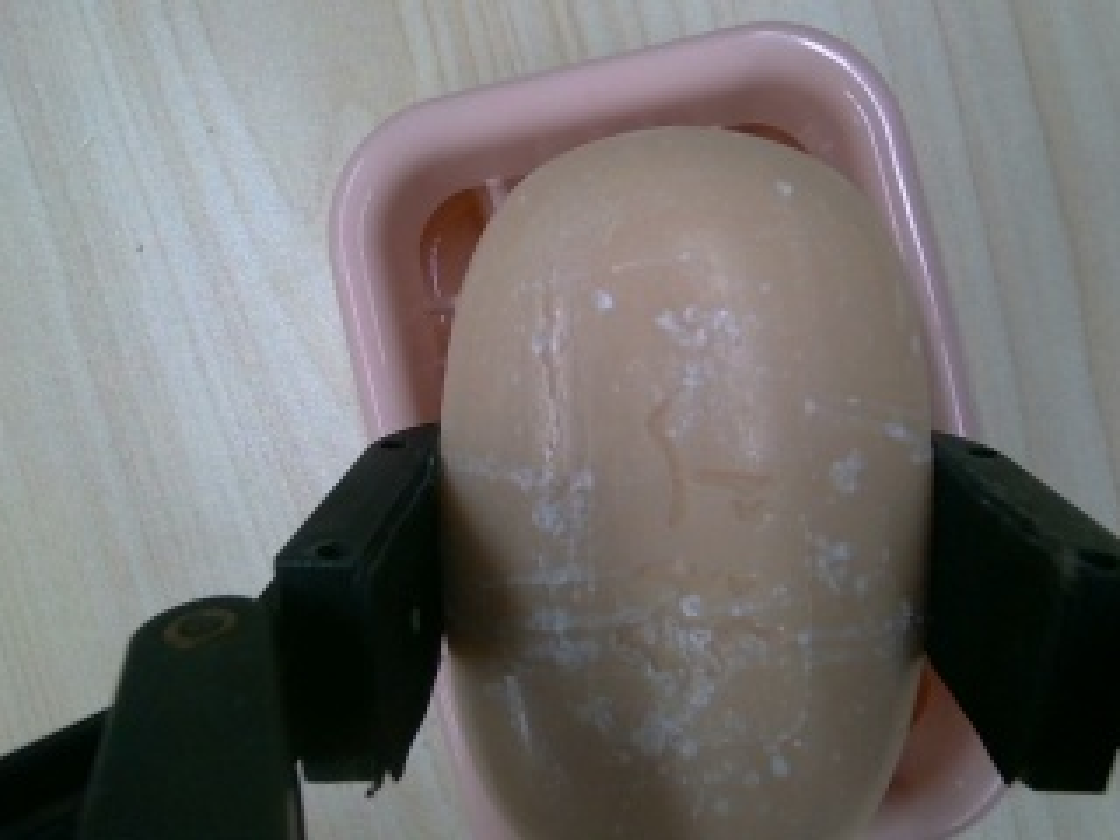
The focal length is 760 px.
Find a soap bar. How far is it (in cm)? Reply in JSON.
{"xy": [687, 393], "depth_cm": 7.2}
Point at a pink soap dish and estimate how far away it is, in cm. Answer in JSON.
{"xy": [768, 78], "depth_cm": 10.8}
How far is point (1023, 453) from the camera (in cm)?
14.3
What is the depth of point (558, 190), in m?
0.078
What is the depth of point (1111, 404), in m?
0.141
